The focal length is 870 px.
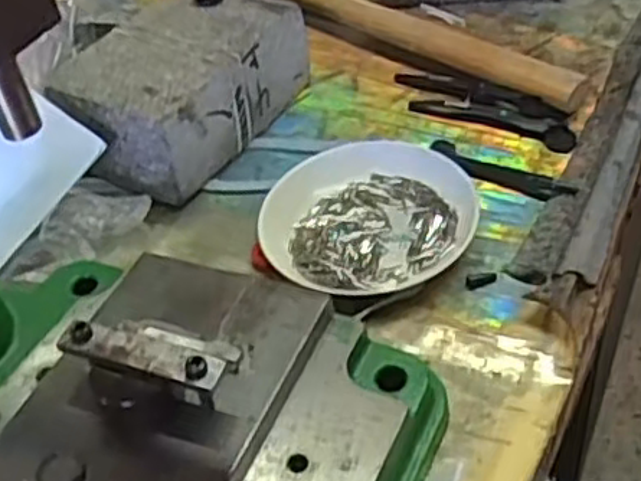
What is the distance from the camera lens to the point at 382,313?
0.437 m

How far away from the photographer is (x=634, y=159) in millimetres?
509

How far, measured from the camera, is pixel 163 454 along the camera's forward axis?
0.339m

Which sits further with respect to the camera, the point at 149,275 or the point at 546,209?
the point at 546,209

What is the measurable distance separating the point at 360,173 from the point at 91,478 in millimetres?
242

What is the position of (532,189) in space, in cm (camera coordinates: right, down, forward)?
(12.0, -2.9, 48.5)

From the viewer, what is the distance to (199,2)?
56.6 centimetres

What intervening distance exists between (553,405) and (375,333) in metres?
0.094

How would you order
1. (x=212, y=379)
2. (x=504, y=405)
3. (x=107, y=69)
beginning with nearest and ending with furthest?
(x=212, y=379)
(x=504, y=405)
(x=107, y=69)

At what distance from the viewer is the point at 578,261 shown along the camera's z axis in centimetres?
45.7

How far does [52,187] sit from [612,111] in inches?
12.92

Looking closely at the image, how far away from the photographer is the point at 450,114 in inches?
21.62

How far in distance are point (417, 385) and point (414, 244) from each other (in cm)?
11.2

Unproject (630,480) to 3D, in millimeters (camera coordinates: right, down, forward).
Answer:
(341, 263, 941)

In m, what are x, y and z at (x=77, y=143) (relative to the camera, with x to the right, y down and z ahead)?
(-0.134, -0.054, 0.486)

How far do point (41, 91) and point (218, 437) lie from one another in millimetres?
257

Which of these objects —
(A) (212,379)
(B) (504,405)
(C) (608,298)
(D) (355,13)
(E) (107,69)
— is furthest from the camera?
(D) (355,13)

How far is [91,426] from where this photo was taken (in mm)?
353

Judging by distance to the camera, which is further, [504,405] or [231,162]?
[231,162]

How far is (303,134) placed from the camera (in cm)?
55.4

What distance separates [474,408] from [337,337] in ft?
0.239

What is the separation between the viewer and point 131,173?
516 millimetres

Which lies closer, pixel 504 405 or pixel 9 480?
pixel 9 480
